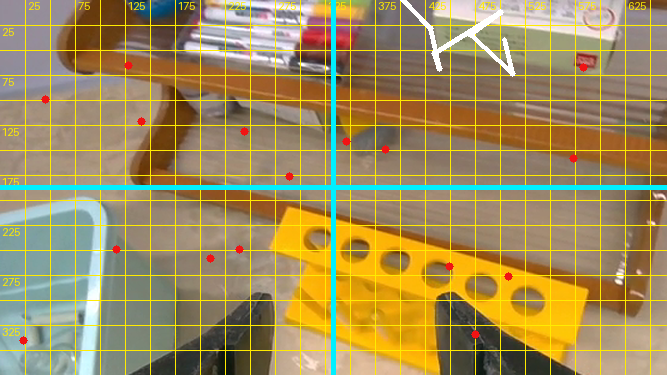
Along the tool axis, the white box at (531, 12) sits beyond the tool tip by 8.9in.
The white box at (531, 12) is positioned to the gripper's right.
